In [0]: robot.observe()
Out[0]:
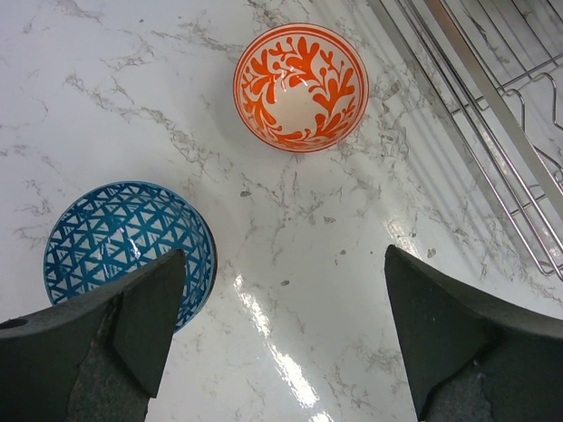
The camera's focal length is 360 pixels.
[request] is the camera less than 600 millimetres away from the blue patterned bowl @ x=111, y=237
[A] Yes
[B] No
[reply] A
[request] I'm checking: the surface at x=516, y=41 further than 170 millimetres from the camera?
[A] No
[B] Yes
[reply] B
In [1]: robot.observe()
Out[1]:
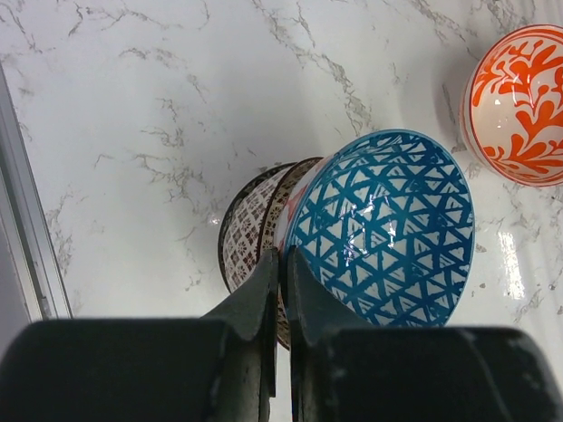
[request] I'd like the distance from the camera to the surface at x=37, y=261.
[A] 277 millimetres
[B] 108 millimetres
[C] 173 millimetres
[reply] A
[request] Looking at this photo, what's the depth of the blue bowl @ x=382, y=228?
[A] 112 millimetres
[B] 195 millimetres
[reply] B
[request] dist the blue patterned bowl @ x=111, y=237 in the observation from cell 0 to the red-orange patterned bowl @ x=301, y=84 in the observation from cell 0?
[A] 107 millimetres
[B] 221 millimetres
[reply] B
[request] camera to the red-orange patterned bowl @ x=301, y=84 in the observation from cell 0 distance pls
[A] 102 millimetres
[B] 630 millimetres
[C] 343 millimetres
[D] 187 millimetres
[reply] C
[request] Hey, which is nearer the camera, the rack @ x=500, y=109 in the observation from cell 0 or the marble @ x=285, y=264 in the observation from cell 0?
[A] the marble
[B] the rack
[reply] B
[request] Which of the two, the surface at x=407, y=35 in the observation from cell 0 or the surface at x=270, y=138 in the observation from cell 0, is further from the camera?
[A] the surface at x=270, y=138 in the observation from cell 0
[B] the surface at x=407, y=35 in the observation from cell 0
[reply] B
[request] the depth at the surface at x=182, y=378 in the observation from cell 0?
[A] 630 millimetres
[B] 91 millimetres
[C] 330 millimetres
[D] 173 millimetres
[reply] C
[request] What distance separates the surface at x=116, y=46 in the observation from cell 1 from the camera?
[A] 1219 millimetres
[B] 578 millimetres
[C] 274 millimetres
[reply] C
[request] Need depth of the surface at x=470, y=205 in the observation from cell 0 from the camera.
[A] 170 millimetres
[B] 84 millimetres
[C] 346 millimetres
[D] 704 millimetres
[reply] C
